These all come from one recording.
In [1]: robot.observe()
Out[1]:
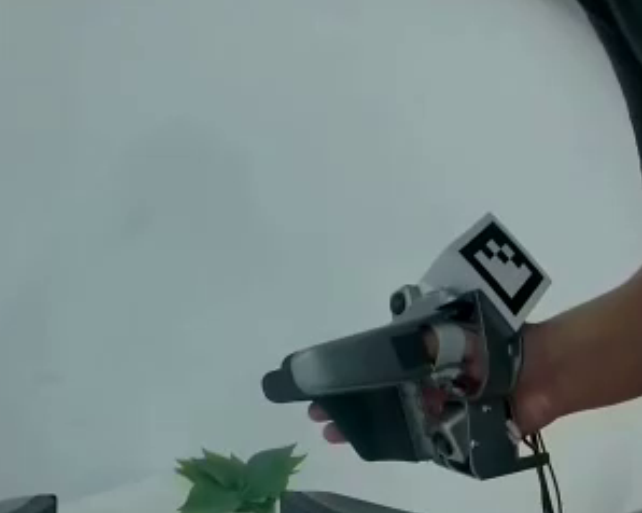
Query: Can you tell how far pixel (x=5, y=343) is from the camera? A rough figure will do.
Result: 47 cm
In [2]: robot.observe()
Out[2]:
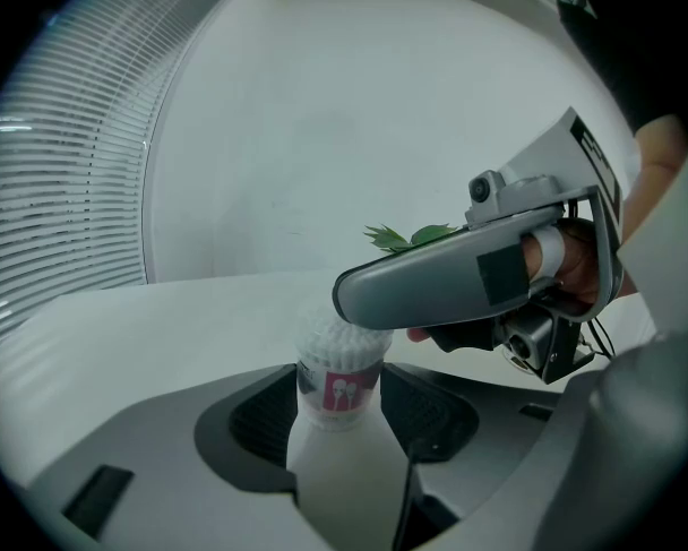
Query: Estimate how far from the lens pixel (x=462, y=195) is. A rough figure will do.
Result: 50 cm
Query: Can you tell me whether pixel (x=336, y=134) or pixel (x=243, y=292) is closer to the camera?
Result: pixel (x=243, y=292)
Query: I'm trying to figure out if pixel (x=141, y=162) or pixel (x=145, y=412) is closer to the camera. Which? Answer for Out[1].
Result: pixel (x=145, y=412)
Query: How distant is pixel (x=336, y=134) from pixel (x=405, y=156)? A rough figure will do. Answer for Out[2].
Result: 25 cm
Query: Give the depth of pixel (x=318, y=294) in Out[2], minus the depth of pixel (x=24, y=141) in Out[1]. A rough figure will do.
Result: -22 cm
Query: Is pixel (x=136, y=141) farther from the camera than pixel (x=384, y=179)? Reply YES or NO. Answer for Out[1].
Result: NO
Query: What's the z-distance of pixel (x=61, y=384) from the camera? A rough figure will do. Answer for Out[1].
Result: 50 cm
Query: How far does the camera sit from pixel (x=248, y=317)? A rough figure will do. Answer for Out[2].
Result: 23 cm
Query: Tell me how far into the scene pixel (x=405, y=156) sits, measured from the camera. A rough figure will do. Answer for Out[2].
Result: 49 cm
